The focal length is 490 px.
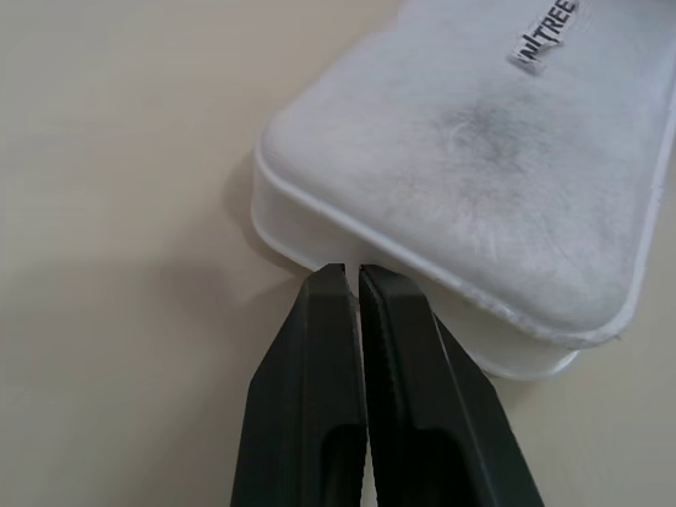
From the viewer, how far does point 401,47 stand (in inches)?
4.90

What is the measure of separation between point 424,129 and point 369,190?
24mm

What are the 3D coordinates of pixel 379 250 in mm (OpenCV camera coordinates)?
(8, -1, 94)

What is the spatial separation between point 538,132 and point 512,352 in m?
0.051

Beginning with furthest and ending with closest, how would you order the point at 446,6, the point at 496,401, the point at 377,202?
the point at 446,6 > the point at 377,202 > the point at 496,401

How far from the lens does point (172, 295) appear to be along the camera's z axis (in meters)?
0.107

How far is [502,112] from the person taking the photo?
0.116m

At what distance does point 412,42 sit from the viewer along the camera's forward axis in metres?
0.126

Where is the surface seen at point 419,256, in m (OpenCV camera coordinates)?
(0.015, 0.001, 0.092)

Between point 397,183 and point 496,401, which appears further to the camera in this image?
point 397,183

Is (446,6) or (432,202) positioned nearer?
(432,202)

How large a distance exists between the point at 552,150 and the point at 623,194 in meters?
0.018

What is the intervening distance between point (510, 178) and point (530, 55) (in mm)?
52

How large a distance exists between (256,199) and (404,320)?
0.166ft

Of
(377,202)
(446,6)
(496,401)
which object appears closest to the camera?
(496,401)

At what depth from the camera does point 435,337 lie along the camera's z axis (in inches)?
2.75

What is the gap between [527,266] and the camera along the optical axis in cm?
8.9

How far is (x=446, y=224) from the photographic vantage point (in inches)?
3.61

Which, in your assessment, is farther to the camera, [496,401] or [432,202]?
[432,202]

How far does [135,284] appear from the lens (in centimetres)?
10.7

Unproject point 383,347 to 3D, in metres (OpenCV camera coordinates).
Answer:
(0.007, 0.013, 0.069)

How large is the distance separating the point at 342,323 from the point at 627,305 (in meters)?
0.056

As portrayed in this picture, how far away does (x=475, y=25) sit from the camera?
0.451ft
